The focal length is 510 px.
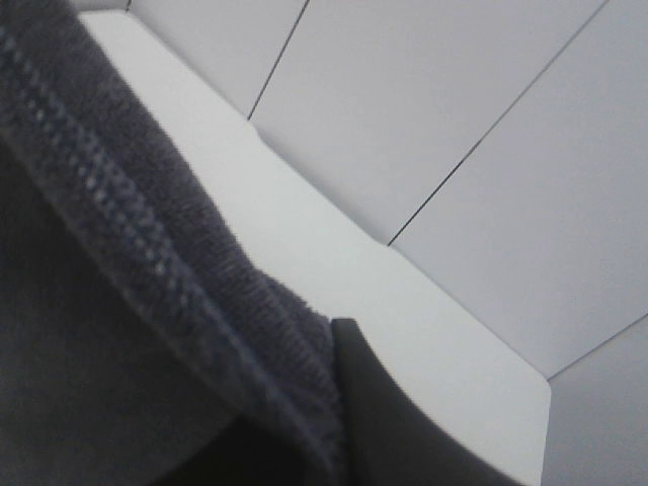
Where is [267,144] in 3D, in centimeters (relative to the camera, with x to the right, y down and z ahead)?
(-10.2, -14.7, 91.6)

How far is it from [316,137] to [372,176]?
0.117 metres

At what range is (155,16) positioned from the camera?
3.032ft

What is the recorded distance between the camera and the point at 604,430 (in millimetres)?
743

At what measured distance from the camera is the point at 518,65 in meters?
0.650

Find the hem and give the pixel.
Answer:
(152, 261)

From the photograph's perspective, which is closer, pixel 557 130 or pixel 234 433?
pixel 234 433

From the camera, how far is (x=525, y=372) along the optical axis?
88.1 centimetres

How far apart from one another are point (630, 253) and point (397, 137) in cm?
36.0

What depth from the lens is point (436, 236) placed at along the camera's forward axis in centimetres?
81.7

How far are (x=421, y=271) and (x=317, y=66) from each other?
388 millimetres

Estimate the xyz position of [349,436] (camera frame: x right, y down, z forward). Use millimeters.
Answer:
(4, 30, 73)

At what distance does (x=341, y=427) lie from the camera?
8.1cm

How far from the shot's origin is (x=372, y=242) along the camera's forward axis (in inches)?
35.74

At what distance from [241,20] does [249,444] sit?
2.843 feet

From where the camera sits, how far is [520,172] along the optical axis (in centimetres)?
70.8

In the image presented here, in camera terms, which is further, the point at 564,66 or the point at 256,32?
the point at 256,32
